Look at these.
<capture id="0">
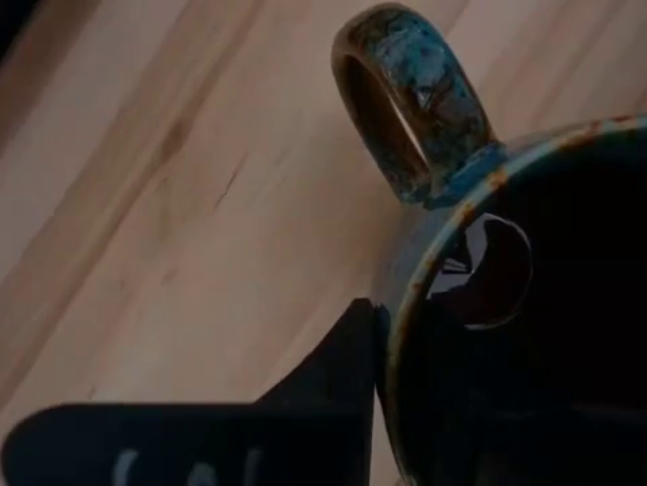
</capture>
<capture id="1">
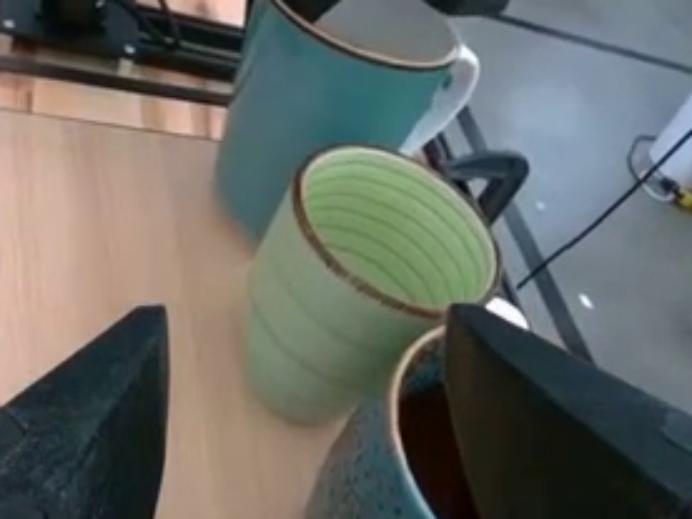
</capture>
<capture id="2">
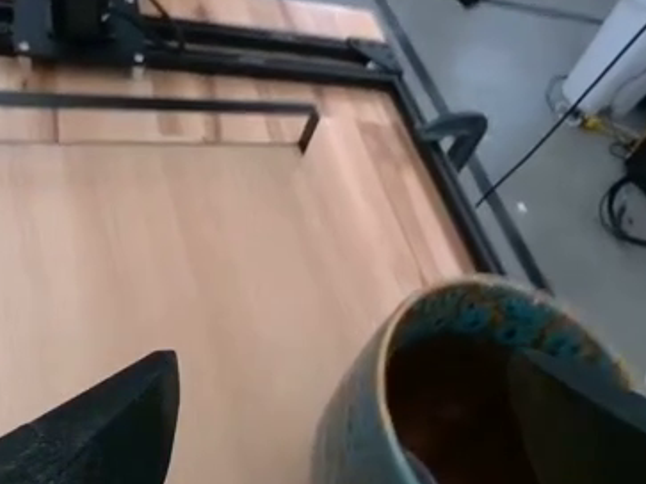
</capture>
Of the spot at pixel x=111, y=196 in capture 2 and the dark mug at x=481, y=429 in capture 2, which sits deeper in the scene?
spot at pixel x=111, y=196 in capture 2
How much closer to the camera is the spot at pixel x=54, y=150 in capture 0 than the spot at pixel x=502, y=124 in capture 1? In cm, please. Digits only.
262.3
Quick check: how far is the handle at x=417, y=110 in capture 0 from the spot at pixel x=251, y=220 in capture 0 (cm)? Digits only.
11.5
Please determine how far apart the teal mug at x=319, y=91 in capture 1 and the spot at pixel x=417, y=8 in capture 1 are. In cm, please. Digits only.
7.5
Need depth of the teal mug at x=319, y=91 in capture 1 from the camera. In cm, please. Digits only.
34.8
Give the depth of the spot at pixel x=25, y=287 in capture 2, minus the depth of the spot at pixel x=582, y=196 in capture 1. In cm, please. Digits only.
-242.7
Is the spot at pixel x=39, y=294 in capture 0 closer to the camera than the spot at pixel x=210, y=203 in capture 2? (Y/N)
Y
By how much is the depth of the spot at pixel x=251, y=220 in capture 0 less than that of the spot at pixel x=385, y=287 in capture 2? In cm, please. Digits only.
35.1
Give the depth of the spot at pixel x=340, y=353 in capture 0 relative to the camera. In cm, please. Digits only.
7.5
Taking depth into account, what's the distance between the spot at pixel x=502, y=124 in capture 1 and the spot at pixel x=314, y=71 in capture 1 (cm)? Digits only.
254.1
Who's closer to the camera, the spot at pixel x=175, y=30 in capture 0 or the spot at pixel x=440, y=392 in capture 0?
spot at pixel x=440, y=392 in capture 0
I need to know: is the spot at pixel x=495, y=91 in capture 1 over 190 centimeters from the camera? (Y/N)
Y
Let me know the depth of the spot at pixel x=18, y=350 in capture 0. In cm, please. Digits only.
18.8
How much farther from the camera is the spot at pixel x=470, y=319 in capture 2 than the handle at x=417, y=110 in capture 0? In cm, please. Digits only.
12.4
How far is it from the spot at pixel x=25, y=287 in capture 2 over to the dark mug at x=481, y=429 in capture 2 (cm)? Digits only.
21.3
